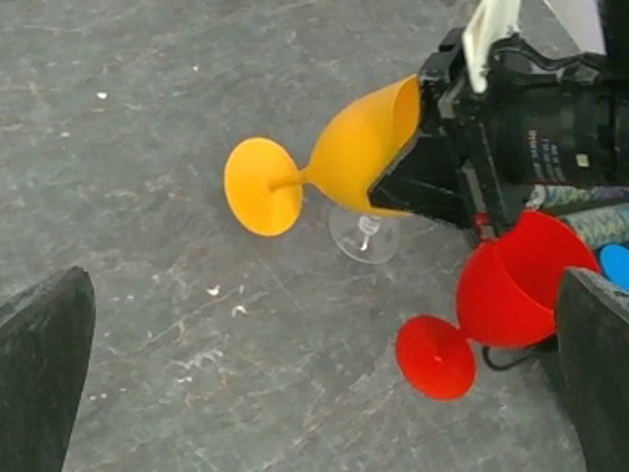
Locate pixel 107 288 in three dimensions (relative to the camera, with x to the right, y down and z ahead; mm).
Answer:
(-152, 38, 583)

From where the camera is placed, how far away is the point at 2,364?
109 mm

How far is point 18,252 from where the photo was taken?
22.48 inches

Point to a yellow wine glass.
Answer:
(356,143)

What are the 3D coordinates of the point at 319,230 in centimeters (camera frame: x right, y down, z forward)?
(0.4, -0.5, 68.1)

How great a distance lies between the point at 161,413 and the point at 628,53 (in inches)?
15.28

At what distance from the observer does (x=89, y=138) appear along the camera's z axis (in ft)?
2.112

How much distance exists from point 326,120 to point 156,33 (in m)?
0.181

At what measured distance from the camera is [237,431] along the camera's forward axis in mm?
562

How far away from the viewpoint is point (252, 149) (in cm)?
58.4

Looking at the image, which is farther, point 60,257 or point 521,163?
point 60,257

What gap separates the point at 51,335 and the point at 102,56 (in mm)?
612

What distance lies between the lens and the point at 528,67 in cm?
36.8

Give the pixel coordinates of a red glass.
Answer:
[510,297]

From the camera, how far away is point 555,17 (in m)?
1.021

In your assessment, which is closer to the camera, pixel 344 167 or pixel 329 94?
pixel 344 167

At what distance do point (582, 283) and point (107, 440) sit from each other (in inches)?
17.66

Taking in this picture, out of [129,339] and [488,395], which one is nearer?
[129,339]

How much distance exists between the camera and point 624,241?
0.735m
